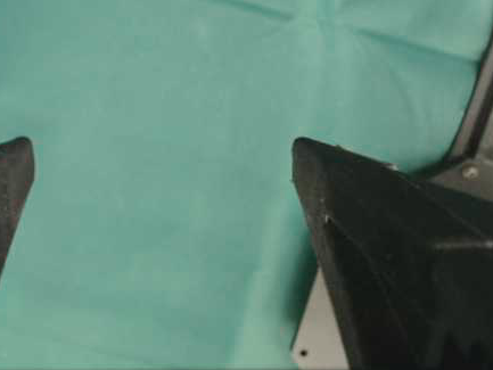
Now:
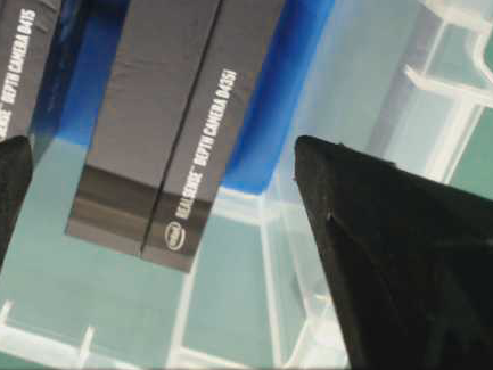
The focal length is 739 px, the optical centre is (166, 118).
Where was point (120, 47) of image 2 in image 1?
out of view
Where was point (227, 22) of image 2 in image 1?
out of view
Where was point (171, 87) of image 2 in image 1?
out of view
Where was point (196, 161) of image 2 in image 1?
out of view
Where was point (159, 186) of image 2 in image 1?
out of view
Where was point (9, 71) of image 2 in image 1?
out of view
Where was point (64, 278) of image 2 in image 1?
out of view
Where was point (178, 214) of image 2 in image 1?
out of view
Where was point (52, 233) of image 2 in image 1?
out of view
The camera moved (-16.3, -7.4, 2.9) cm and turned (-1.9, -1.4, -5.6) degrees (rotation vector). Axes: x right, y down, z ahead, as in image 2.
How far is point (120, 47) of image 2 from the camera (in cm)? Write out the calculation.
In image 1: out of view, so can't triangulate
Estimated depth ~ 27.2 cm
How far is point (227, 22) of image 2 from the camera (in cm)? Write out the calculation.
In image 1: out of view, so can't triangulate
Estimated depth ~ 26.6 cm
